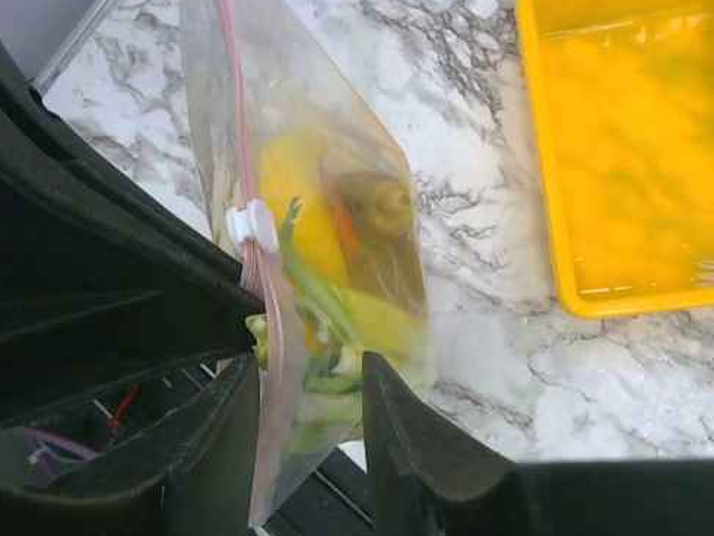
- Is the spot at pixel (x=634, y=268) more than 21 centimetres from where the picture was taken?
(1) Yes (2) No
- 1
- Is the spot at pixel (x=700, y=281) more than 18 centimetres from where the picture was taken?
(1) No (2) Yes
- 2
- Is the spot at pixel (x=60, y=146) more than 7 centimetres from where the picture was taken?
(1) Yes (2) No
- 1
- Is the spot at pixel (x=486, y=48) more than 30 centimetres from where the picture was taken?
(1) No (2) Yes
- 2
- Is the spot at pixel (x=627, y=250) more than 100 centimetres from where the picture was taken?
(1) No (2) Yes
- 1
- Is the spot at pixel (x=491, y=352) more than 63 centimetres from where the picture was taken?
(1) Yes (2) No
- 2
